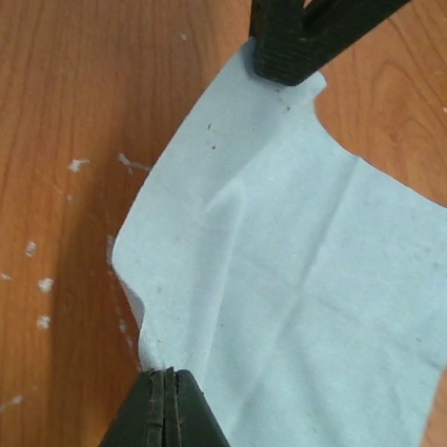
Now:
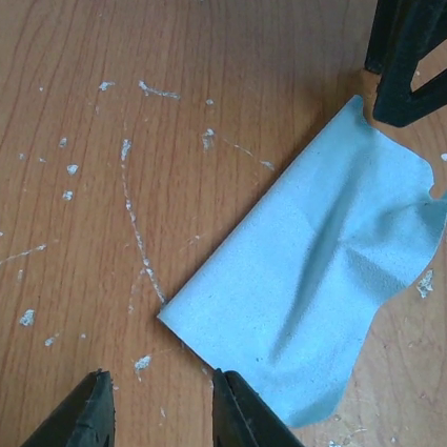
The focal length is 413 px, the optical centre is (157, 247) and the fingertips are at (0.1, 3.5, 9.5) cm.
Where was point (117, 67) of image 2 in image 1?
[89, 139]
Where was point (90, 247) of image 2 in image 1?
[80, 392]
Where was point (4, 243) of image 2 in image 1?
out of view
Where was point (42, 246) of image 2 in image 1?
[18, 399]
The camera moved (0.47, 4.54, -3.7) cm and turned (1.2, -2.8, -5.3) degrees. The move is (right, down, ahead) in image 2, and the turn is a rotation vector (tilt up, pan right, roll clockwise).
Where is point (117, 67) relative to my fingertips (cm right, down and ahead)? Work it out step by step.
Same point in image 1: (89, 139)
Lens distortion: small
Corrected for the turn = (89, 139) rotated by (-1.2, 2.8, 5.3) degrees = (120, 144)
Shift in y = 144 - 67 = 77 px
Pixels from centre = 144 - 247 = -103 px
Depth = (focal length · move down - pixels from centre · move ahead) / shift = (413 · 4.54 - (-103) · (-3.7)) / 77 = (1875.02 - 381.1) / 77 = 1493.92 / 77 = 19.4 cm
Right of the camera = (x - centre x) · depth / focal length = (117 - 157) · 19.4 / 413 = -1.9 cm
Down from the camera = (y - centre y) · depth / focal length = (67 - 247) · 19.4 / 413 = -8.5 cm
Offset = (right, down, depth) - fingertips = (-1.9, -8.5, 19.4) - (0.1, 3.5, 9.5) = (-2.0, -12.0, 9.9) cm
Would closing now pinch that exact spot? no
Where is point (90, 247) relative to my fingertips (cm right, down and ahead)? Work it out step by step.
Same point in image 1: (80, 392)
Lens distortion: small
Corrected for the turn = (80, 392) rotated by (-1.2, 2.8, 5.3) degrees = (87, 394)
Shift in y = 394 - 247 = 147 px
Pixels from centre = 394 - 247 = 147 px
Depth = (focal length · move down - pixels from centre · move ahead) / shift = (413 · 4.54 - 147 · (-3.7)) / 147 = (1875.02 - (-543.9)) / 147 = 2418.92 / 147 = 16.5 cm
Right of the camera = (x - centre x) · depth / focal length = (90 - 157) · 16.5 / 413 = -2.7 cm
Down from the camera = (y - centre y) · depth / focal length = (247 - 247) · 16.5 / 413 = 0.0 cm
Offset = (right, down, depth) - fingertips = (-2.7, 0.0, 16.5) - (0.1, 3.5, 9.5) = (-2.8, -3.5, 7.0) cm
Would closing now pinch that exact spot? no
